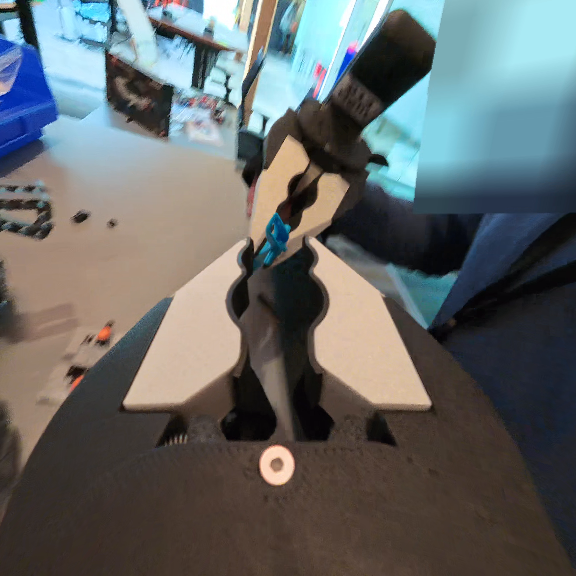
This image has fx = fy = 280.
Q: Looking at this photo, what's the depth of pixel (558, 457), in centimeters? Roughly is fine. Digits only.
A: 18
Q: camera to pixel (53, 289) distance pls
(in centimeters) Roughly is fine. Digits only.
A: 23
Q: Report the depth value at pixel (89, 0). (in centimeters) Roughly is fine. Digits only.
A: 348
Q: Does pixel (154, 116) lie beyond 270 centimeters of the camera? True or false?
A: false
